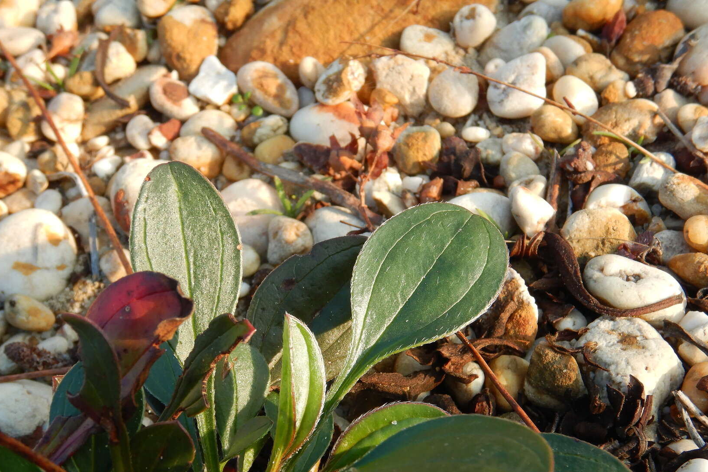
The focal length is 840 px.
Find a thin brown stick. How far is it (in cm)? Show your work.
Location: (526, 92)
Endpoints: (349, 42), (676, 172)
Span in pixels = √((676 − 349)² + (172 − 42)²) = 352 px
True span ≈ 9.5 cm
Distance = focal length × true span ÷ span in pixels = 840 × 9.5 ÷ 352 = 22.7 cm
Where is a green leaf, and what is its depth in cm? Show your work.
Location: (420, 283)
Endpoints: (328, 403), (482, 219)
Span in pixels = √((482 − 328)² + (403 − 219)²) = 240 px
True span ≈ 4.4 cm
Distance = focal length × true span ÷ span in pixels = 840 × 4.4 ÷ 240 = 15.4 cm
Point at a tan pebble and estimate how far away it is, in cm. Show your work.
Location: (647, 41)
Endpoints: (615, 65), (678, 17)
Span in pixels = √((678 − 615)² + (65 − 17)²) = 79 px
True span ≈ 2.2 cm
Distance = focal length × true span ÷ span in pixels = 840 × 2.2 ÷ 79 = 23.4 cm
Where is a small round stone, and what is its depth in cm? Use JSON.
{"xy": [695, 390], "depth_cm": 17.1}
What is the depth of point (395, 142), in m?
0.22
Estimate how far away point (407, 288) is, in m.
0.15
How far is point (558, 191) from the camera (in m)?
0.21
